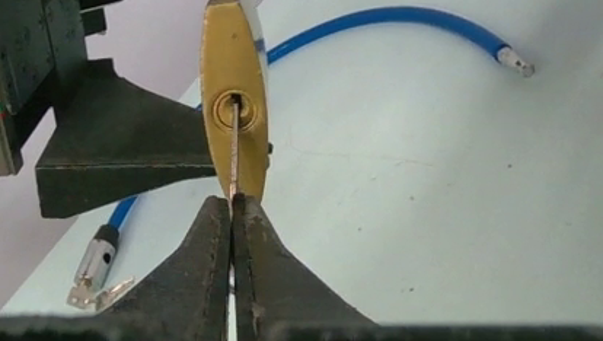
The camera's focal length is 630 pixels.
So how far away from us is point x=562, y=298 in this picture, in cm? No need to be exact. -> Around 30 centimetres.
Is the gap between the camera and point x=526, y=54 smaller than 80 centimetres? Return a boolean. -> True
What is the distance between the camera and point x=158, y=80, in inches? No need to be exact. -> Around 30 inches.
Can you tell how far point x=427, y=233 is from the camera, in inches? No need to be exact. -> Around 14 inches.
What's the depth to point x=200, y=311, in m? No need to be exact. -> Around 0.08 metres.
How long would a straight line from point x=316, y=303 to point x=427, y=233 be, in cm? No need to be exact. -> Around 29 centimetres.
